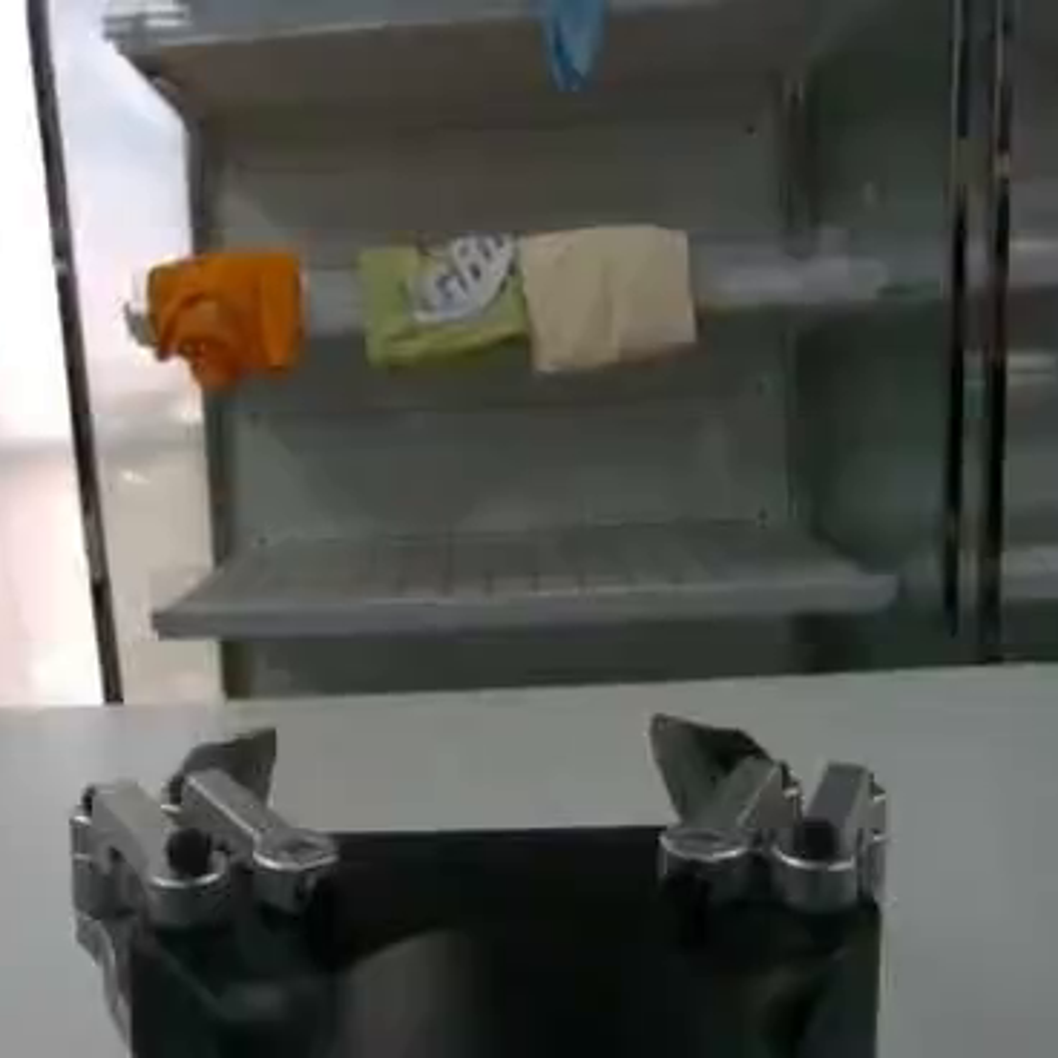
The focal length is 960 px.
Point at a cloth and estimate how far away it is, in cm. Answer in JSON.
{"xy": [605, 277], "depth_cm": 109.6}
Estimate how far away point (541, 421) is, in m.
1.493
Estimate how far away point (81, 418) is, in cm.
105.6
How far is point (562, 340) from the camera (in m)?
1.094
